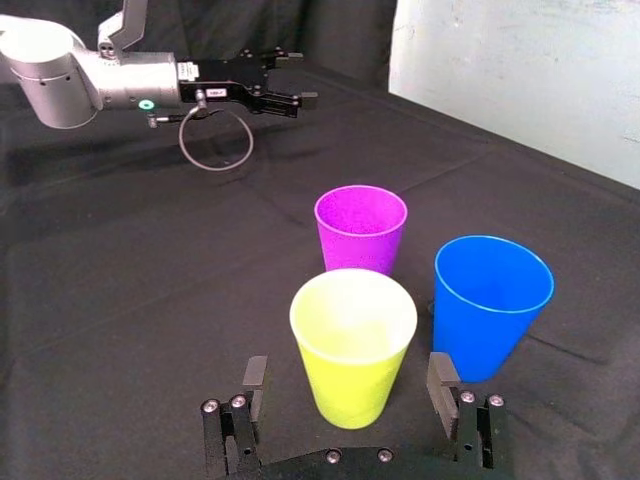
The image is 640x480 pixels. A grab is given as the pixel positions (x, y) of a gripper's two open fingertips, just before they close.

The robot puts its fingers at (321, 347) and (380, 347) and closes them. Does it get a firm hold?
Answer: No

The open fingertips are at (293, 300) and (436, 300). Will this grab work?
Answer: No

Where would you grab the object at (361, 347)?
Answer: [[274, 342], [430, 352]]

